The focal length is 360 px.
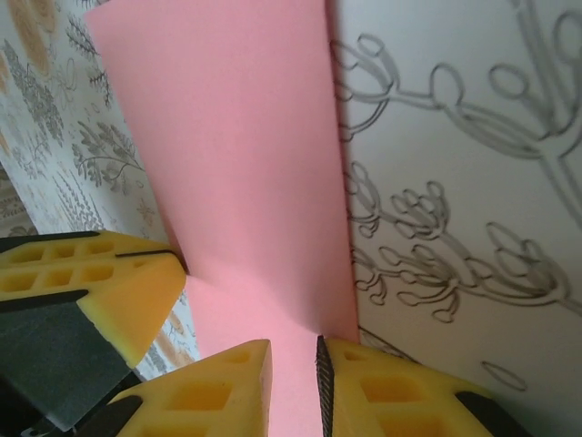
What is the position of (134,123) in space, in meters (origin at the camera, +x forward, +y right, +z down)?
(0.124, -0.056, -0.033)

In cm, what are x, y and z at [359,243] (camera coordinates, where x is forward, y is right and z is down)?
(7.1, 1.3, 0.5)

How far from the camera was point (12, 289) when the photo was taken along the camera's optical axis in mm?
118

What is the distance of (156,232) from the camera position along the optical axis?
0.156 m

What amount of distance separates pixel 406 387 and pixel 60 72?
7.35 inches

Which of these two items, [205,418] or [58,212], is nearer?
[205,418]

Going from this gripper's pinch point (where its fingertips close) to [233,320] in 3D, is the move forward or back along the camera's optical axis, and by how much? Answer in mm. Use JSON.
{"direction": "forward", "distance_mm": 40}

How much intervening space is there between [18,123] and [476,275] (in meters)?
0.365

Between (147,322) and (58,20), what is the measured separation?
0.398ft

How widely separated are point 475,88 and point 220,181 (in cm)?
6.9

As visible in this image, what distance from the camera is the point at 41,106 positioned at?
21.3 centimetres

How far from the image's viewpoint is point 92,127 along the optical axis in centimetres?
16.0

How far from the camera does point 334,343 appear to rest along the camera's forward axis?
0.274 feet

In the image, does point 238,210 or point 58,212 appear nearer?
point 238,210

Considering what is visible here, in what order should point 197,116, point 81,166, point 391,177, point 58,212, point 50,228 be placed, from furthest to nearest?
point 50,228 → point 58,212 → point 81,166 → point 197,116 → point 391,177

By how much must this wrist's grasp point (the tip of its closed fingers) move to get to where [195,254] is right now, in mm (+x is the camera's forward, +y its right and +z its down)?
(39, -38, -22)

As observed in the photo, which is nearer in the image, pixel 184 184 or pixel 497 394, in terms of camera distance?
pixel 497 394

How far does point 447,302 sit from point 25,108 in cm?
30.1

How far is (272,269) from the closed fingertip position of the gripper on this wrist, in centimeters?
2.3

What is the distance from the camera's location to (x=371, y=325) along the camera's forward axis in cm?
7.9

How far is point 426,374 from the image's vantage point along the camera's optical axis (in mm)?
69

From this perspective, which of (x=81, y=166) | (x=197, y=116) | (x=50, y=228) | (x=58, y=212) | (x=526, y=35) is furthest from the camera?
(x=50, y=228)

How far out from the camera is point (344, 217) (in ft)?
0.231

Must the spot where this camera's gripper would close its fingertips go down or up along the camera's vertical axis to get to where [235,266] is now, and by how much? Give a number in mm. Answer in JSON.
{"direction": "up", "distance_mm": 20}

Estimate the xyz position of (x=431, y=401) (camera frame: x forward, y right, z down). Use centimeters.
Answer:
(6.0, 2.4, 3.1)

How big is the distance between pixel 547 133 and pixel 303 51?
0.039m

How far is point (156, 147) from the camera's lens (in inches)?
4.67
